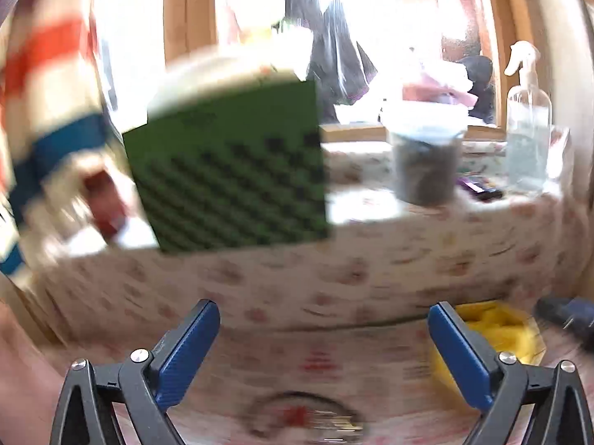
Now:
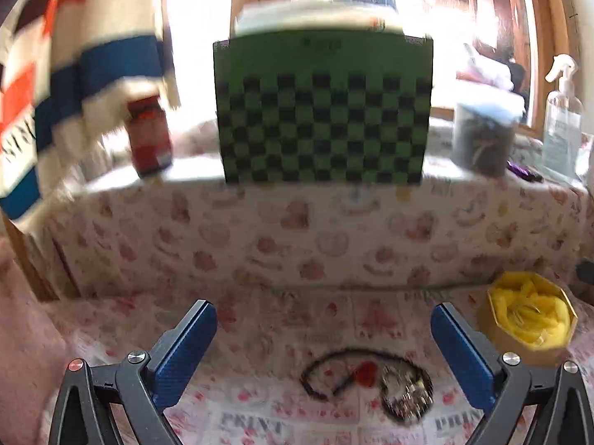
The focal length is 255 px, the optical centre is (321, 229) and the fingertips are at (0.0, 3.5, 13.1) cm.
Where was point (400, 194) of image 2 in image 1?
[320, 247]
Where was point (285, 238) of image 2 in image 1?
[226, 292]
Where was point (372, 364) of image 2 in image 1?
[305, 408]
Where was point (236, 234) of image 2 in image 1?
[185, 290]
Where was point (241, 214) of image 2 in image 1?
[183, 275]
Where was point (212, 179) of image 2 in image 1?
[154, 247]
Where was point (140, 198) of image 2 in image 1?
[105, 262]
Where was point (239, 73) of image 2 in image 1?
[142, 162]
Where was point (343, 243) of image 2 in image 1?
[278, 293]
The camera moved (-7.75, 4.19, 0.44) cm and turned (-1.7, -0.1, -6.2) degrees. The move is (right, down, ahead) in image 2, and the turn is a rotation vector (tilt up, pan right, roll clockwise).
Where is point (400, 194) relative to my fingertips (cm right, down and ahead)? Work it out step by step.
In image 1: (320, 247)
Lens distortion: small
Corrected for the turn = (320, 247) rotated by (1.7, 0.1, 6.2) degrees = (319, 239)
Shift in x = 319 - 400 = -81 px
Pixels from centre = 319 - 321 = -2 px
Depth = (focal length * move right - pixels from centre * move ahead) / shift = (255 * (-7.75) - (-2) * 0.44) / (-81) = (-1976.25 - (-0.88)) / (-81) = -1975.37 / (-81) = 24.4 cm
Right of the camera ≈ 7.9 cm
Down from the camera ≈ -3.5 cm
From the fingertips = (right, down, depth) - fingertips = (7.9, -3.5, 24.4) - (0.0, 3.5, 13.1) = (7.9, -7.0, 11.3) cm
Between the fingers? no
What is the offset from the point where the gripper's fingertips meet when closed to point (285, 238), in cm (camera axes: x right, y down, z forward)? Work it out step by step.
In image 1: (226, 292)
Lens distortion: too large to triangulate
Depth by eye ≈ 26.9 cm
Right of the camera = (x - centre x) * depth / focal length = (285 - 321) * 26.9 / 255 = -3.8 cm
Down from the camera = (y - centre y) * depth / focal length = (238 - 229) * 26.9 / 255 = 0.9 cm
From the fingertips = (right, down, depth) - fingertips = (-3.8, 0.9, 26.9) - (0.0, 3.5, 13.1) = (-3.8, -2.6, 13.8) cm
Between the fingers? no
